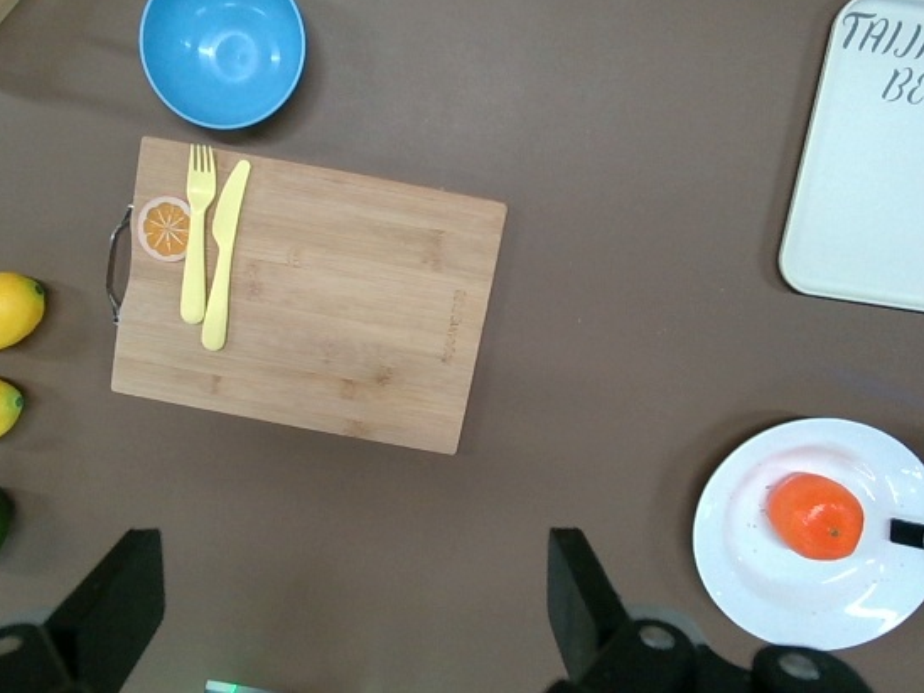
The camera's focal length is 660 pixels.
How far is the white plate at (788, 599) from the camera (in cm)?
65.7
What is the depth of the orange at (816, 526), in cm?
58.1
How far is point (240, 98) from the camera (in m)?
0.56
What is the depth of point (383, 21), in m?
0.57
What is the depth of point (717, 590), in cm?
61.7
